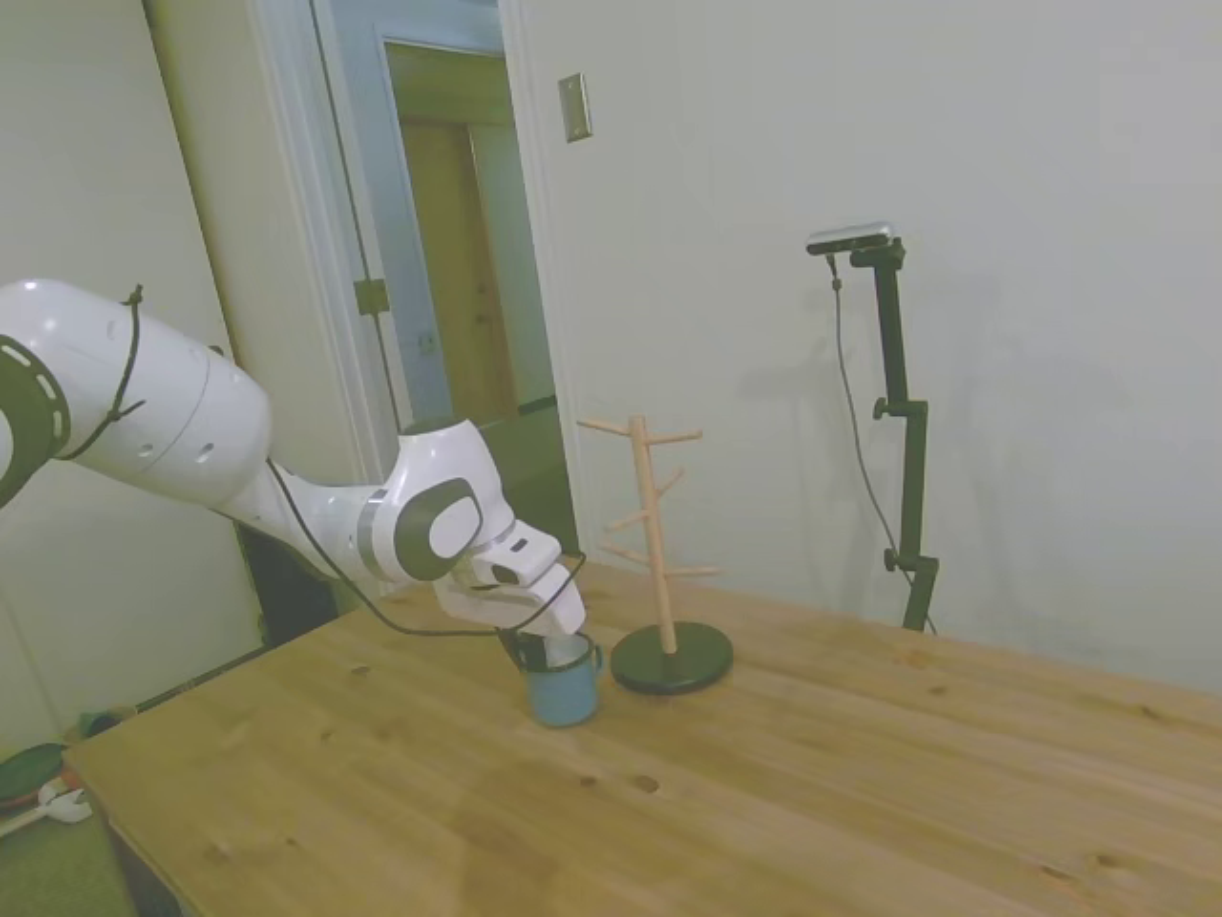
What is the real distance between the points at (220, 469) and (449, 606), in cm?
41.8
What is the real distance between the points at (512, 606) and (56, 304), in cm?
50.4
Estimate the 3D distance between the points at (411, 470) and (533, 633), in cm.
25.9
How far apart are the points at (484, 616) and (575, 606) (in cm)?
13.0
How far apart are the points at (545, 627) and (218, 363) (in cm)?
42.7
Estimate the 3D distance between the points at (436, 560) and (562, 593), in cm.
15.1
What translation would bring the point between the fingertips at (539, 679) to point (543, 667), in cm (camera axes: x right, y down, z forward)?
0.6, -1.7, -1.2
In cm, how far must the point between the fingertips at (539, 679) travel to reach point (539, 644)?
5.5
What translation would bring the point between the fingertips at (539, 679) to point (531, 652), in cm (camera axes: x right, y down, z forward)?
-0.5, -4.2, -3.8
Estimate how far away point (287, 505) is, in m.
0.691
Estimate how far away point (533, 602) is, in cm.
79.7
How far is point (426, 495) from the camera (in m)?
0.690
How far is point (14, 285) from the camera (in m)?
0.447
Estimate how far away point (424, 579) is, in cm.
69.3
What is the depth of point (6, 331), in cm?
42.4
